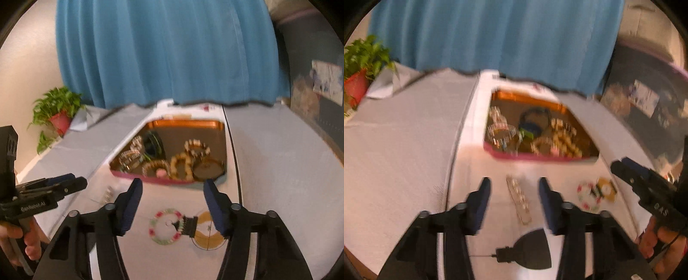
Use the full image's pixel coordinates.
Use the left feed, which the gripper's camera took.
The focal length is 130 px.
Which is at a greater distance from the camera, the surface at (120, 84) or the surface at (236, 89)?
The surface at (120, 84).
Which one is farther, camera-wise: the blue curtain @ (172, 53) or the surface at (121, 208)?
The blue curtain @ (172, 53).
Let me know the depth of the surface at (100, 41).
45.1 cm.
